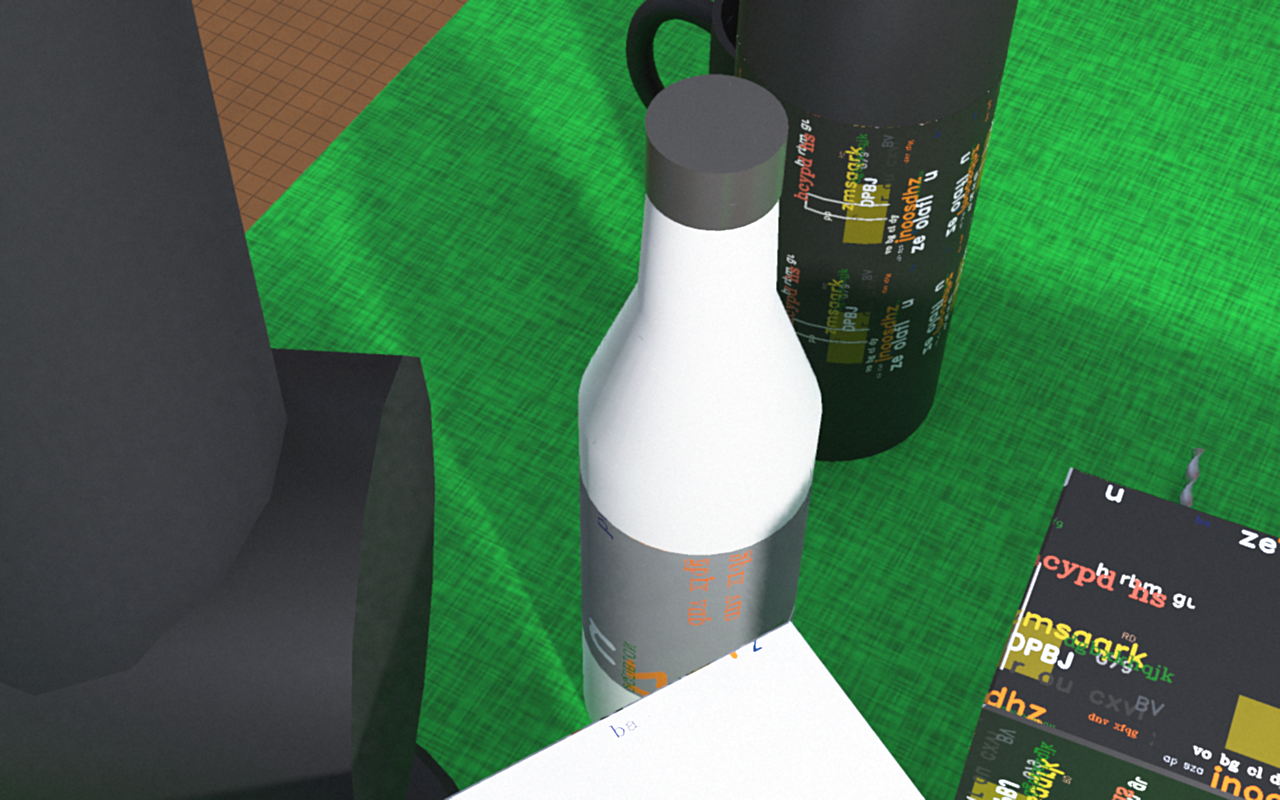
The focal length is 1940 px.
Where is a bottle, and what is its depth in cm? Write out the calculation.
Position in the image: (696, 409)
Edge pixels: (579, 399), (820, 396)
Apparent size = sqrt((820 - 579)^2 + (399 - 396)^2) = 241 px
Actual size ≈ 5.8 cm
Distance = focal length * actual size / apparent size = 1940 * 5.8 / 241 = 46.7 cm
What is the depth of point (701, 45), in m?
0.767
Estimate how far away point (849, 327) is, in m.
0.586
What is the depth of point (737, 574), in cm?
48.7
